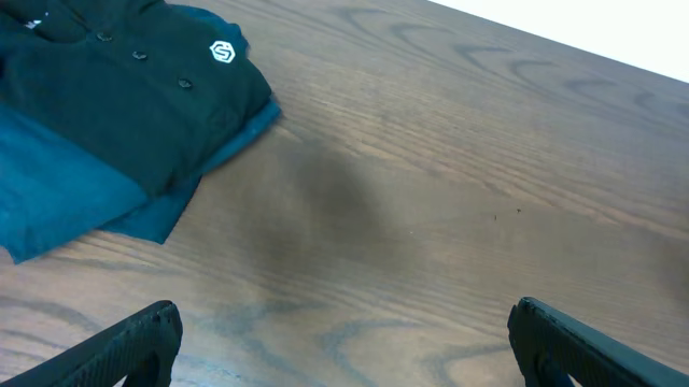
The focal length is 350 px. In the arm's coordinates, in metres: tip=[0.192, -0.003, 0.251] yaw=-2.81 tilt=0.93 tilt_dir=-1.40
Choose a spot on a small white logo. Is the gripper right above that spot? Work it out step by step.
Small white logo: pixel (221, 48)
Going straight down, the gripper lands at: (283, 350)
Error right in the image ≈ -0.088 m
Error up in the image ≈ 0.254 m
Image right, in the arm's axes = (cos(yaw), sin(yaw)) = (cos(-2.81), sin(-2.81)) = (-0.946, -0.326)
Image up, in the arm's axes = (-sin(yaw), cos(yaw)) = (0.326, -0.946)
Move = error right * image right + error up * image up = -0.088 * (-0.946, -0.326) + 0.254 * (0.326, -0.946) = (0.166, -0.212) m
Goal = tip + move = (0.192, -0.003) + (0.166, -0.212) = (0.358, -0.215) m
Length of the move = sqrt(0.166^2 + (-0.212)^2) = 0.269 m
Lined up (within 0.02 m)? 0.269 >= 0.02, so no
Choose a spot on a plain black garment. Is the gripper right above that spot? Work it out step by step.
Plain black garment: pixel (113, 73)
Going straight down, the gripper lands at: (283, 350)
Error right in the image ≈ -0.168 m
Error up in the image ≈ 0.207 m
Image right, in the arm's axes = (cos(yaw), sin(yaw)) = (cos(-2.81), sin(-2.81)) = (-0.946, -0.326)
Image up, in the arm's axes = (-sin(yaw), cos(yaw)) = (0.326, -0.946)
Move = error right * image right + error up * image up = -0.168 * (-0.946, -0.326) + 0.207 * (0.326, -0.946) = (0.226, -0.141) m
Goal = tip + move = (0.192, -0.003) + (0.226, -0.141) = (0.418, -0.144) m
Length of the move = sqrt(0.226^2 + (-0.141)^2) = 0.266 m
Lined up (within 0.02 m)? 0.266 >= 0.02, so no
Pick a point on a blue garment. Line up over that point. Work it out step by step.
Blue garment: pixel (68, 197)
Going straight down, the gripper lands at: (283, 350)
Error right in the image ≈ -0.184 m
Error up in the image ≈ 0.105 m
Image right, in the arm's axes = (cos(yaw), sin(yaw)) = (cos(-2.81), sin(-2.81)) = (-0.946, -0.326)
Image up, in the arm's axes = (-sin(yaw), cos(yaw)) = (0.326, -0.946)
Move = error right * image right + error up * image up = -0.184 * (-0.946, -0.326) + 0.105 * (0.326, -0.946) = (0.208, -0.039) m
Goal = tip + move = (0.192, -0.003) + (0.208, -0.039) = (0.400, -0.042) m
Length of the move = sqrt(0.208^2 + (-0.039)^2) = 0.212 m
Lined up to begin with (within 0.02 m)? 0.212 >= 0.02, so no
